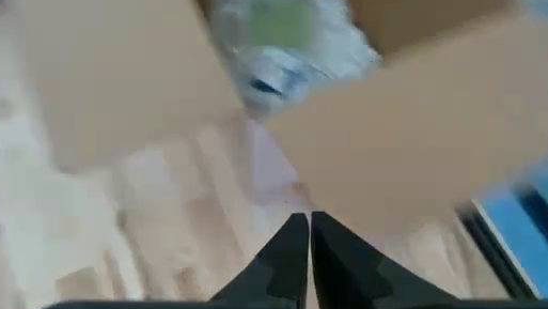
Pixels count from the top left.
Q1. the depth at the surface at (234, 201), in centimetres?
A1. 48.9 centimeters

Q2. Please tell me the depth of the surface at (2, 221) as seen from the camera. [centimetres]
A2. 45.8 centimeters

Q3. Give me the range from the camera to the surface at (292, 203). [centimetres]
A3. 49.4 centimeters

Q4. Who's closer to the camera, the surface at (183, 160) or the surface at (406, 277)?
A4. The surface at (406, 277)

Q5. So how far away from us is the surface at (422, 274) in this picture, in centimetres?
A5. 47.5 centimeters

